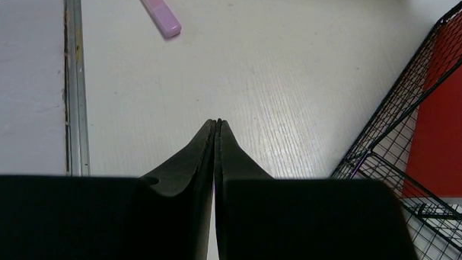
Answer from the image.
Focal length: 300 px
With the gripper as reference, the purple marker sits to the left.
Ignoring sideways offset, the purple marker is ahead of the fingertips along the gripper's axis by 0.24 m.
